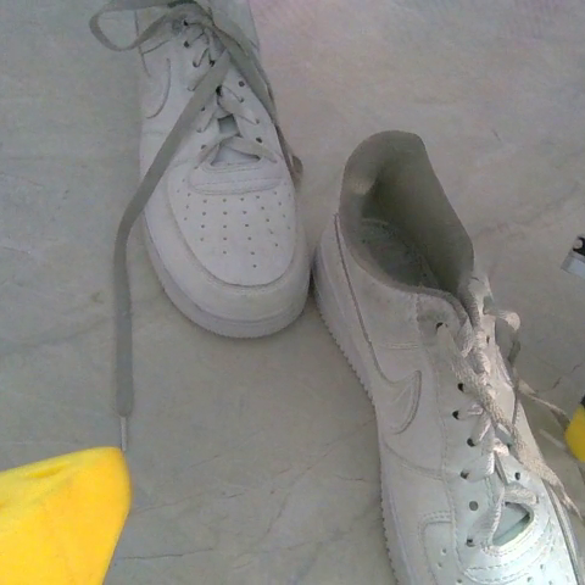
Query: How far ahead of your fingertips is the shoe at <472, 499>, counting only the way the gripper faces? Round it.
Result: 8 cm
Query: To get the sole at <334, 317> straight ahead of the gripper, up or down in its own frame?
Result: down
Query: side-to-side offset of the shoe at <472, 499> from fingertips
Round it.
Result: right 5 cm
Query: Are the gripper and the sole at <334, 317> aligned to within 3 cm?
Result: no
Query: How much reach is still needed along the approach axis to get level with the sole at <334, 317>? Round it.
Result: 19 cm
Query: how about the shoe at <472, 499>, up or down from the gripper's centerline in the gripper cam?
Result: down
